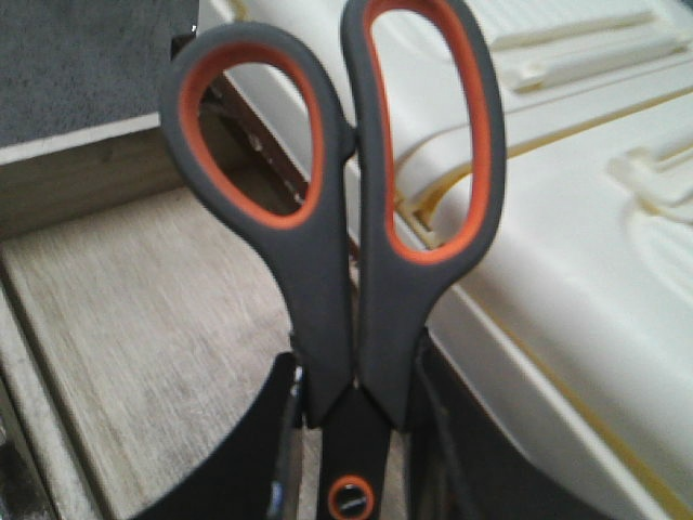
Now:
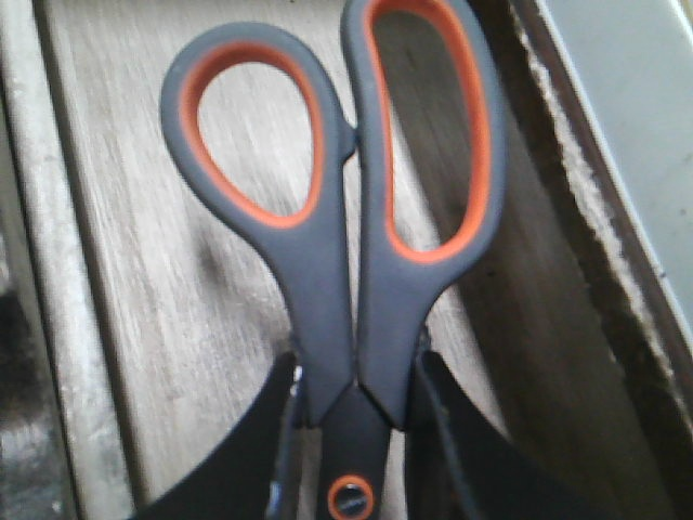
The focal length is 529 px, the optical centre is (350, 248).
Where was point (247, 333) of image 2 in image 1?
[191, 443]
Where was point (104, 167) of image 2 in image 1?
[63, 356]
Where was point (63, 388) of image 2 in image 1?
[55, 505]
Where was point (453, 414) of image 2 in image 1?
on the gripper
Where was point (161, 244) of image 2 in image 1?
[114, 398]
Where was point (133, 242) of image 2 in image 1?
[94, 402]
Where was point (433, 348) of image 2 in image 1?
hidden
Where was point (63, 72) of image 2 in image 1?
[22, 300]
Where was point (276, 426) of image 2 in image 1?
on the gripper
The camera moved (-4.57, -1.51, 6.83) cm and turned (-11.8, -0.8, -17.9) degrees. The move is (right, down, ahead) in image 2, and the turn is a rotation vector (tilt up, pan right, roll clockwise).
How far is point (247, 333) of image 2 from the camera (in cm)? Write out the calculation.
Match in image 1: (191, 443)
Lens distortion: small
Without the rotation = (191, 443) rotated by (11.8, 0.8, 17.9) degrees = (172, 274)
Disparity in x = 172 − 247 = -75 px
Pixels from centre = 172 − 350 = -178 px
Depth = (focal length × move right − pixels from centre × move ahead) / disparity = (529 × (-4.57) − (-178) × 6.83) / (-75) = (-2417.53 − (-1215.74)) / (-75) = -1201.79 / (-75) = 16.0 cm
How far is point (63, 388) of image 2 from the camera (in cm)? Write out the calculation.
Match in image 1: (55, 505)
Lens distortion: small
Without the rotation = (55, 505) rotated by (11.8, 0.8, 17.9) degrees = (36, 289)
Disparity in y = 289 − 388 = -99 px
Pixels from centre = 289 − 248 = 41 px
Depth = (focal length × move down − pixels from centre × move ahead) / disparity = (529 × (-1.51) − 41 × 6.83) / (-99) = (-798.79 − 280.03) / (-99) = -1078.82 / (-99) = 10.9 cm
